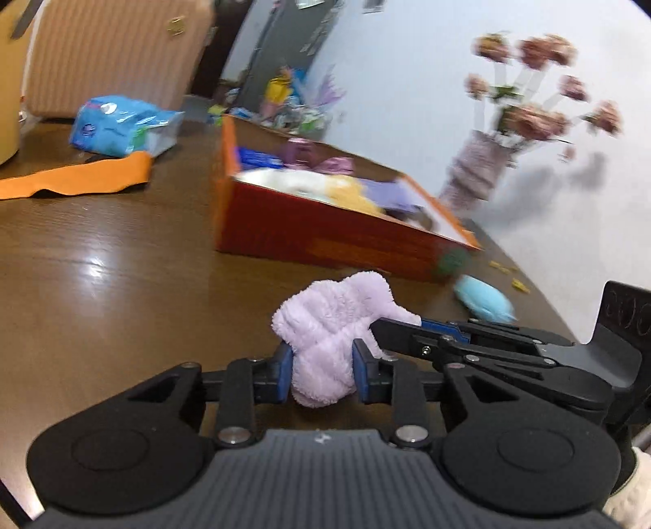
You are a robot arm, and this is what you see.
**What's the depth to the spot at [278, 304]? Reply in plain English.**
Roughly 9.6 inches from the viewpoint.

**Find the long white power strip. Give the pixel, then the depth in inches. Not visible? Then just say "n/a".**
n/a

**Point to a fluffy lilac cloth. Not visible? Then just say "n/a".**
[332, 326]

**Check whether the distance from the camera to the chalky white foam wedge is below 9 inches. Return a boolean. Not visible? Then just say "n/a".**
n/a

**depth from camera for the spot at [399, 298]
Reply in plain English.**
13.0 inches from the camera.

**Point to a blue tissue pack, then give the depth in inches. Not visible? Then just say "n/a".**
[122, 126], 11.1 inches

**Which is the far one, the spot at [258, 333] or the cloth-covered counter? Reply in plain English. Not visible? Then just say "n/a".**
n/a

**Give a pixel on the orange strip, and its distance along the optical axis in inches. Not visible? Then just say "n/a".**
[77, 179], 9.2 inches

